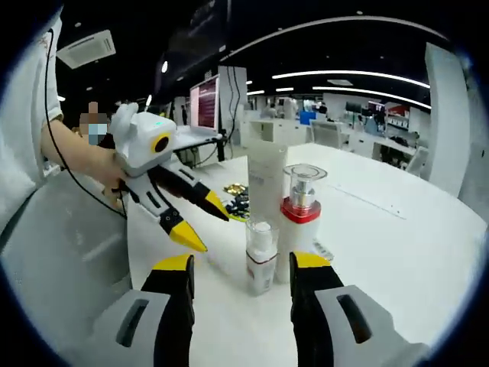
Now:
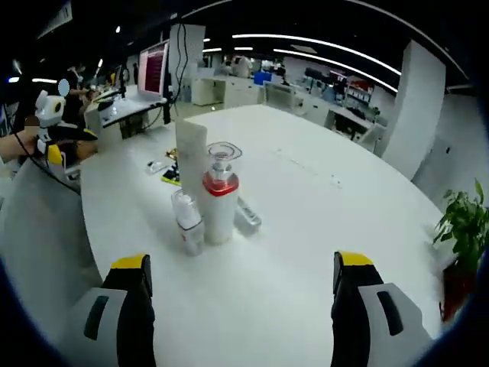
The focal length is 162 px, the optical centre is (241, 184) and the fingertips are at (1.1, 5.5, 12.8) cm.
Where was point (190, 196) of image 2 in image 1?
[269, 223]
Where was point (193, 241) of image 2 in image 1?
[262, 278]
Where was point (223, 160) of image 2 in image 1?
[306, 182]
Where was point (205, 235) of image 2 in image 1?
[275, 273]
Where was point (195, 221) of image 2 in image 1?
[270, 253]
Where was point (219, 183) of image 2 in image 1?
[302, 208]
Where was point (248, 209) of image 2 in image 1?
[319, 244]
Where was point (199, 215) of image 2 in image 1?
[276, 247]
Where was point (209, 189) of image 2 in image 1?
[291, 215]
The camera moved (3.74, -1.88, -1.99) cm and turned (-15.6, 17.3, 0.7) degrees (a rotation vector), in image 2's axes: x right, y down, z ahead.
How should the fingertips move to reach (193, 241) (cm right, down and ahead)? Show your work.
Same point in image 1: (262, 278)
Lens distortion: too large to triangulate
Depth by eye ≈ 20.8 cm
Right of the camera ≈ -6.7 cm
Down from the camera ≈ 8.0 cm
Offset = (right, down, depth) - fingertips = (-6.7, 8.0, 20.8) - (1.1, 5.5, 12.8) = (-7.8, 2.5, 8.0) cm
Between the fingers? no
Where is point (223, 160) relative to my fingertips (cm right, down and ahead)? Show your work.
Same point in image 1: (306, 182)
Lens distortion: too large to triangulate
Depth by eye ≈ 16.8 cm
Right of the camera = (x - centre x) * depth / focal length = (223 - 241) * 16.8 / 162 = -1.9 cm
Down from the camera = (y - centre y) * depth / focal length = (160 - 184) * 16.8 / 162 = -2.5 cm
Offset = (right, down, depth) - fingertips = (-1.9, -2.5, 16.8) - (1.1, 5.5, 12.8) = (-3.0, -8.0, 4.0) cm
Between the fingers? no
